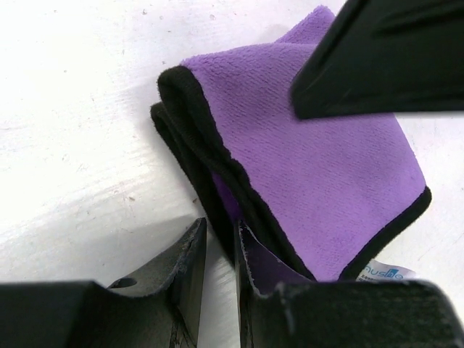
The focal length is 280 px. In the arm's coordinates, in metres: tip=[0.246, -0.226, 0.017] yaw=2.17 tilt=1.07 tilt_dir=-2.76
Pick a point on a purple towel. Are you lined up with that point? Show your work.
Purple towel: at (328, 188)
Going straight down, the gripper lands at: (219, 223)
Gap right in the image ≈ 0.060 m
Gap up in the image ≈ 0.020 m
Image right, in the arm's axes = (cos(yaw), sin(yaw)) = (cos(2.17), sin(2.17)) = (-0.564, 0.826)
Image up, in the arm's axes = (-sin(yaw), cos(yaw)) = (-0.826, -0.564)
Move = gap right × image right + gap up × image up = 0.060 × (-0.564, 0.826) + 0.020 × (-0.826, -0.564) = (-0.050, 0.038) m
Goal = tip + move = (0.246, -0.226) + (-0.050, 0.038) = (0.196, -0.188) m
Length of the move = √((-0.050)² + 0.038²) = 0.063 m
Lined up (within 0.02 m)? 0.063 ≥ 0.02, so no
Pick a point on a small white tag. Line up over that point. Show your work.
Small white tag: at (375, 271)
Going straight down, the gripper lands at: (219, 223)
Gap right in the image ≈ 0.093 m
Gap up in the image ≈ -0.027 m
Image right, in the arm's axes = (cos(yaw), sin(yaw)) = (cos(2.17), sin(2.17)) = (-0.564, 0.826)
Image up, in the arm's axes = (-sin(yaw), cos(yaw)) = (-0.826, -0.564)
Move = gap right × image right + gap up × image up = 0.093 × (-0.564, 0.826) + (-0.027) × (-0.826, -0.564) = (-0.030, 0.092) m
Goal = tip + move = (0.246, -0.226) + (-0.030, 0.092) = (0.216, -0.134) m
Length of the move = √((-0.030)² + 0.092²) = 0.097 m
Lined up already (within 0.02 m)? 0.097 ≥ 0.02, so no
